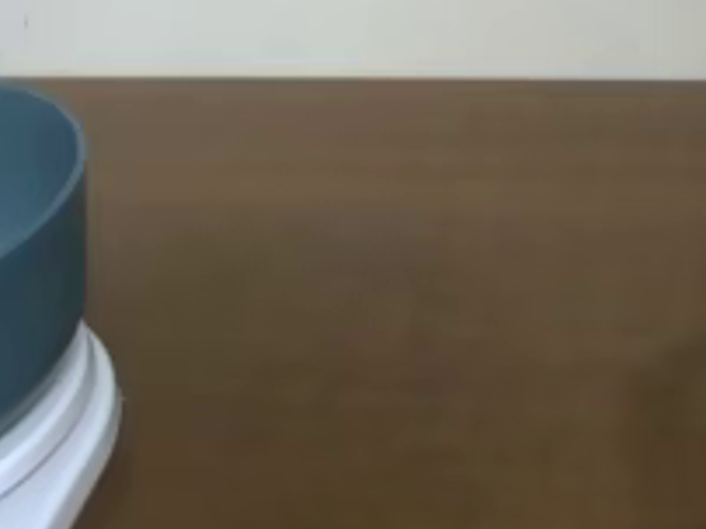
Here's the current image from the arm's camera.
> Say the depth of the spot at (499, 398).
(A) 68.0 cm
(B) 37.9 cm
(B)
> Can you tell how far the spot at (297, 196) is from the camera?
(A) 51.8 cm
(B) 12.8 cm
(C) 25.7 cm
(A)
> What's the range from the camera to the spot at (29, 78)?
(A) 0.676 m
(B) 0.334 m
(A)
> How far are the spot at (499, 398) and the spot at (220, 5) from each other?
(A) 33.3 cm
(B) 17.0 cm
(A)
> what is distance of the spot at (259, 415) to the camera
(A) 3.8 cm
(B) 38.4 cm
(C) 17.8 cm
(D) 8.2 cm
(B)
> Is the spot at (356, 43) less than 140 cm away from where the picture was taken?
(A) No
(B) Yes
(B)
